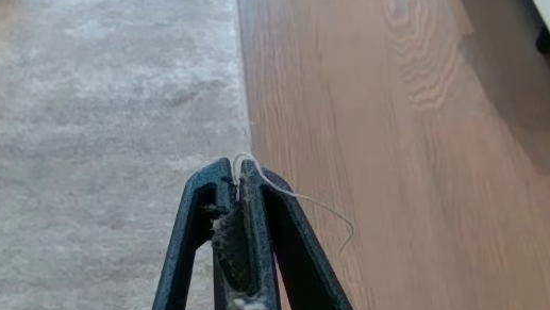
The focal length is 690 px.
[request] What is the depth value of the point at x=10, y=166? A rough figure will do.
[reply] The camera's distance to the point at x=10, y=166 comes out to 101 cm.
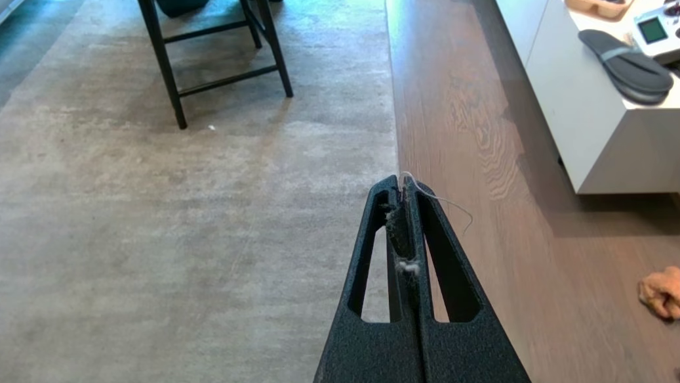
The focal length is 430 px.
[request] What is the depth value of the point at x=513, y=280? A rough figure will do.
[reply] The camera's distance to the point at x=513, y=280 comes out to 110 cm.
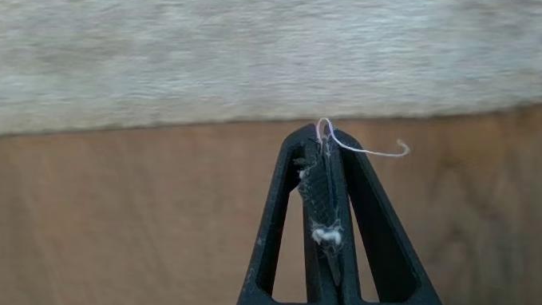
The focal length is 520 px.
[request] What is the depth value of the point at x=380, y=132? A rough figure will do.
[reply] The camera's distance to the point at x=380, y=132 comes out to 46 cm.
